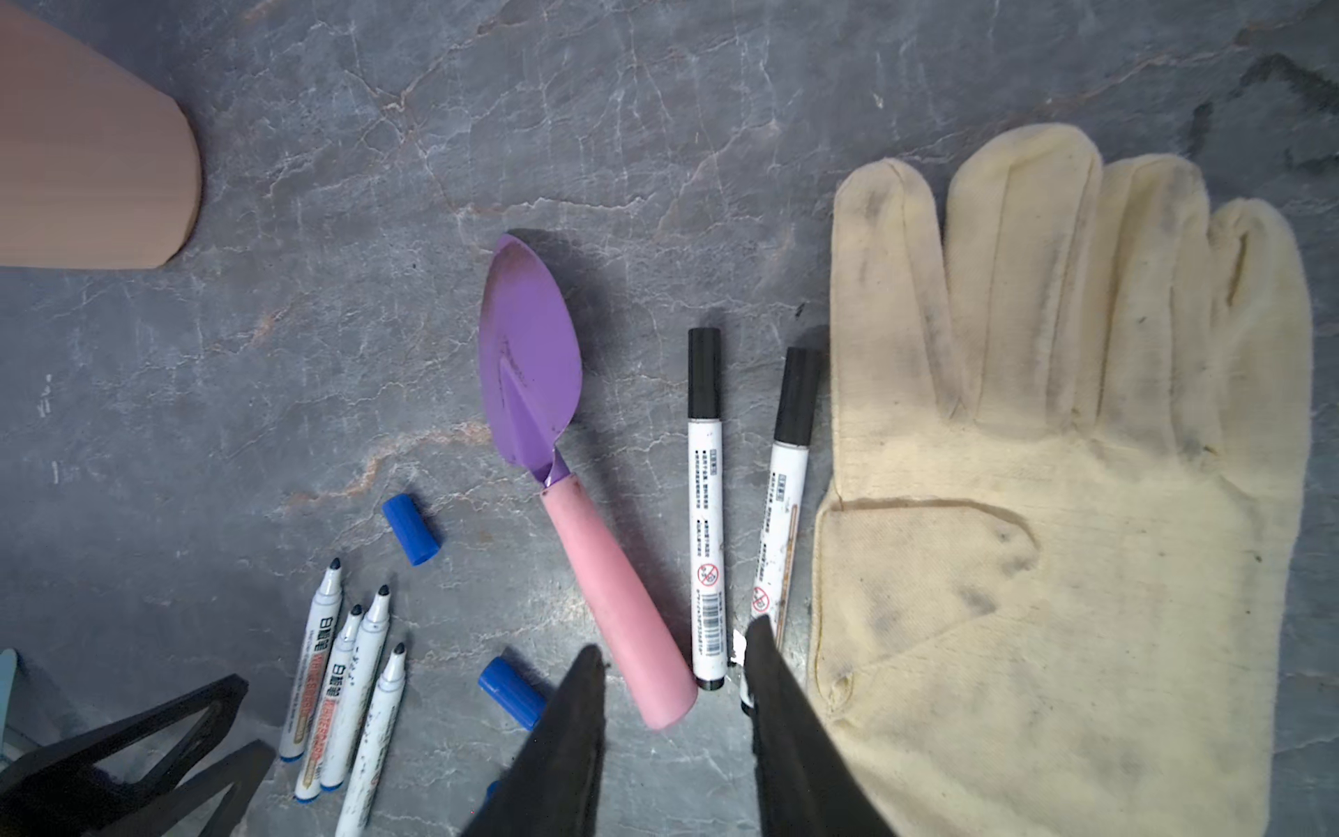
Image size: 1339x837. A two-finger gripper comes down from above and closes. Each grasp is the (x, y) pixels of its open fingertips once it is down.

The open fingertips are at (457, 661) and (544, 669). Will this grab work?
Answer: No

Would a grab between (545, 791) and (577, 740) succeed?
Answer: No

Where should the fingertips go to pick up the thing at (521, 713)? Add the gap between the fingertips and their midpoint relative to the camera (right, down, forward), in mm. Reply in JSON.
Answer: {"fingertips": [[489, 707], [536, 649]], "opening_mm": 44, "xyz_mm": [-82, 128, 233]}

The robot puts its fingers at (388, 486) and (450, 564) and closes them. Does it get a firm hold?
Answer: Yes

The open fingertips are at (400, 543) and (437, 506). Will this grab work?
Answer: Yes

